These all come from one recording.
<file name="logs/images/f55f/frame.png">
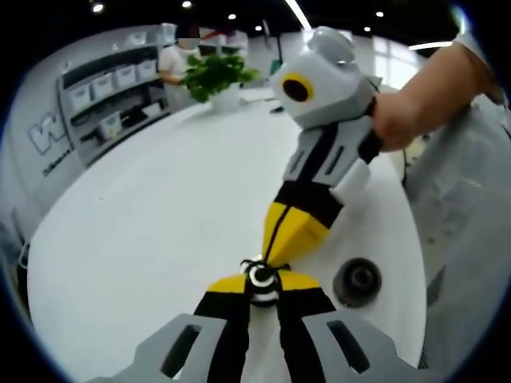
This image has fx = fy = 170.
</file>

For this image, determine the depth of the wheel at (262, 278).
Roughly 12.2cm.
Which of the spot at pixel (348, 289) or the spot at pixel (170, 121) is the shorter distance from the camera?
The closer one is the spot at pixel (348, 289).
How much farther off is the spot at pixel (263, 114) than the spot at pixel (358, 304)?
Around 47.8cm deeper.
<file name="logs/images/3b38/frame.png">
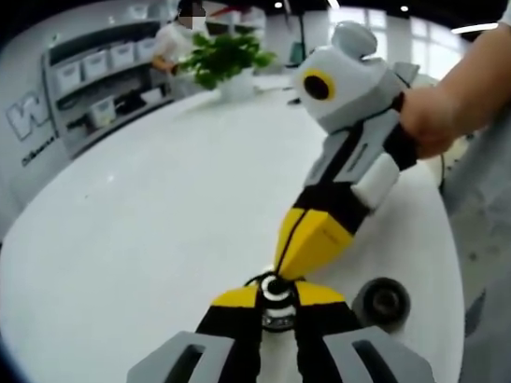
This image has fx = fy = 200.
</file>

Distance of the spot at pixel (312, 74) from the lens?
About 12.2cm from the camera.
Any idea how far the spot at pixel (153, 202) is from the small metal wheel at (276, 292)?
About 21.1cm, straight-line.
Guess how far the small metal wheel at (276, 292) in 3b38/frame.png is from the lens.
Estimated at 11.7cm.
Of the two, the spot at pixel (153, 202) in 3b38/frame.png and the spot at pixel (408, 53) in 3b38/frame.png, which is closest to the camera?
The spot at pixel (153, 202) in 3b38/frame.png is nearer.
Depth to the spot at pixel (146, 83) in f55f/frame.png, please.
About 152.6cm from the camera.
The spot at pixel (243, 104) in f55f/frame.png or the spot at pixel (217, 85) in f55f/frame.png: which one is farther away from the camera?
The spot at pixel (243, 104) in f55f/frame.png is deeper.
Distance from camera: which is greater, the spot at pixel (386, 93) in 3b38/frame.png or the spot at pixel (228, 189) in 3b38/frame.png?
The spot at pixel (228, 189) in 3b38/frame.png, it's more distant.
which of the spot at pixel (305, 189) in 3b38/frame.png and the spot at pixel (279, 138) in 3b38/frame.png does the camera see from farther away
My answer is the spot at pixel (279, 138) in 3b38/frame.png.
